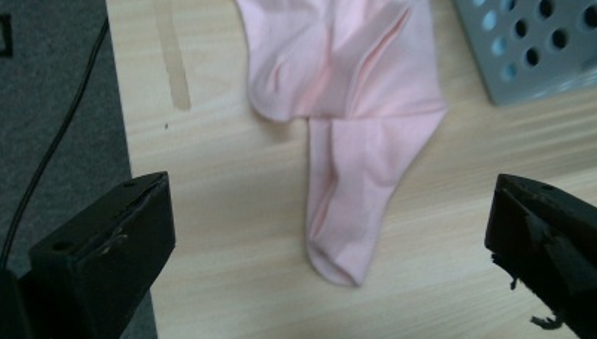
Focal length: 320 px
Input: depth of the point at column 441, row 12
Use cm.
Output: 20 cm
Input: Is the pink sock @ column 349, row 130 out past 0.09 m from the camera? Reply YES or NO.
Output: YES
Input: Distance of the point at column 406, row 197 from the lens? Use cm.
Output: 18 cm
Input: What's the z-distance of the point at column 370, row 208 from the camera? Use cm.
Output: 17 cm
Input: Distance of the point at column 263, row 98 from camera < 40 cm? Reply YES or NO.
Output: YES
